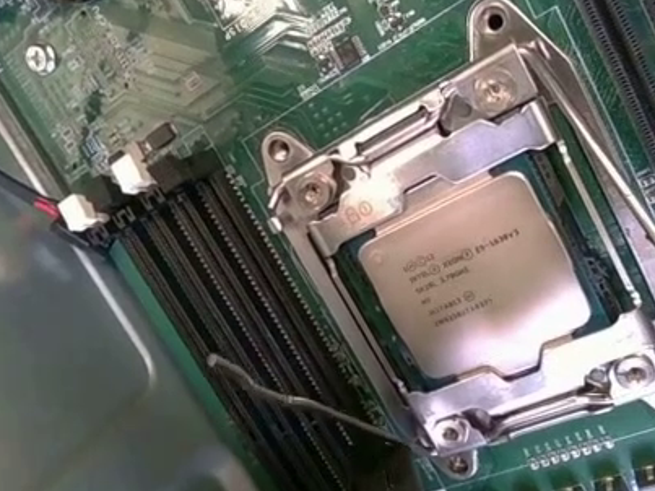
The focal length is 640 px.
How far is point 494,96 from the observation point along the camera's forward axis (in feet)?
0.44

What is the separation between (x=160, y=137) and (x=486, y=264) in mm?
88

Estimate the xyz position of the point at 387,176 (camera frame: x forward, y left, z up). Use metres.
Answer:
(0.145, -0.013, 0.015)

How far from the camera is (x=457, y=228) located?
0.467 ft

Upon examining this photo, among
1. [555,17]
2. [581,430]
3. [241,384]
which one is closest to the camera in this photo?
[555,17]

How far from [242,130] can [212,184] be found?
0.050ft

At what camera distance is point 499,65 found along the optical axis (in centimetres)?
13.2

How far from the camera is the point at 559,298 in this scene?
0.457 feet

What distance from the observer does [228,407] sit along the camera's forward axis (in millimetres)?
184

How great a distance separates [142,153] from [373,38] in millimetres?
67

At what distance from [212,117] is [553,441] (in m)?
0.12

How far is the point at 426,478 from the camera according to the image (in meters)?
0.17

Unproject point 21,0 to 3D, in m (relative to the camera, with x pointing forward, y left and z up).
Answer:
(0.170, 0.079, 0.063)

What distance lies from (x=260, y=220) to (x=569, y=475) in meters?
0.10

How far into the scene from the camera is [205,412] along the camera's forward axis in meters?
0.19

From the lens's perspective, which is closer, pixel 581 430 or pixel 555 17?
pixel 555 17

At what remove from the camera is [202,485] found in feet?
0.60

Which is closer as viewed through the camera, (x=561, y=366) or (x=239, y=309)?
(x=561, y=366)

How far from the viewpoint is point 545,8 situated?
0.13m

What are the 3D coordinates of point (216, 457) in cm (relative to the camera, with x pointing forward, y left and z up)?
(19.0, 3.4, -6.4)

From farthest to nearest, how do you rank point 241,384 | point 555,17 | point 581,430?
point 241,384
point 581,430
point 555,17

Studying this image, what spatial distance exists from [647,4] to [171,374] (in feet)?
0.49

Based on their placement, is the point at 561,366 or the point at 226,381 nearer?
the point at 561,366
